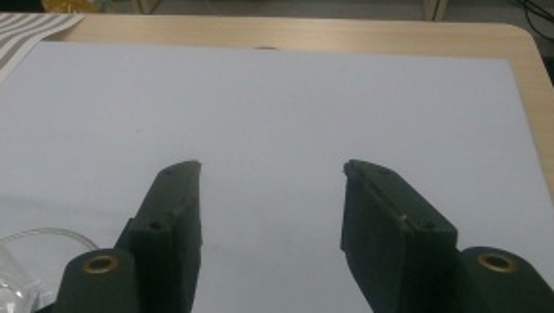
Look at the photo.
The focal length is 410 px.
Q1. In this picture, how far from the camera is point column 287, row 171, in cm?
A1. It's about 28.8 centimeters away.

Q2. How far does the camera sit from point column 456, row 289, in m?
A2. Around 0.070 meters.

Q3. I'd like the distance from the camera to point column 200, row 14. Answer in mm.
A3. Estimated at 1809 millimeters.

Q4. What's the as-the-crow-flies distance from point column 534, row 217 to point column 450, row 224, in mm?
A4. Close to 223 millimeters.

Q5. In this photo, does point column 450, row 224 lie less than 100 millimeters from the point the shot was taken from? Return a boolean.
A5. true

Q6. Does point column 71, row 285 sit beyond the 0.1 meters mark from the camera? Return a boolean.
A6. false

